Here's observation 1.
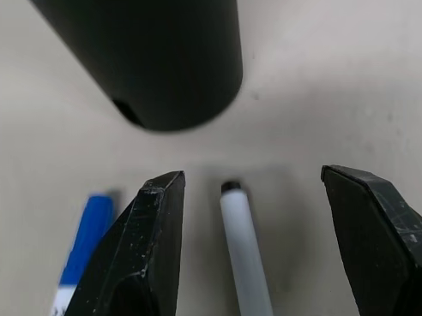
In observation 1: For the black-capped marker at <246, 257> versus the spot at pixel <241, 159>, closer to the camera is the black-capped marker at <246, 257>.
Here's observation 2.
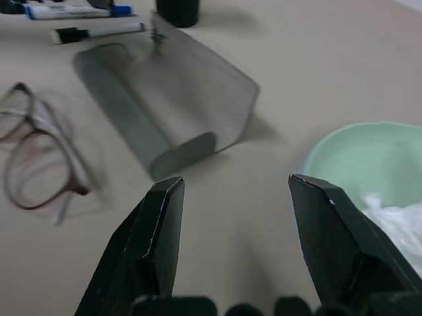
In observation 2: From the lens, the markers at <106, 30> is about 294 millimetres away.
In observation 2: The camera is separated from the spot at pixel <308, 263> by 83 millimetres.
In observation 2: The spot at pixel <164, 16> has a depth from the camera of 320 millimetres.
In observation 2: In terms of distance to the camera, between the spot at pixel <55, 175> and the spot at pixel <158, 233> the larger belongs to the spot at pixel <55, 175>.
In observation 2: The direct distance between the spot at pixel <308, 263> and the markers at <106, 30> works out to 314 millimetres.
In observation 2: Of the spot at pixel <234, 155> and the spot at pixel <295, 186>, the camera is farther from the spot at pixel <234, 155>.
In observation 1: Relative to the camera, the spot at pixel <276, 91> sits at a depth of 147 millimetres.
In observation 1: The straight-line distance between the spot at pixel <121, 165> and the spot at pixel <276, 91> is 73 millimetres.
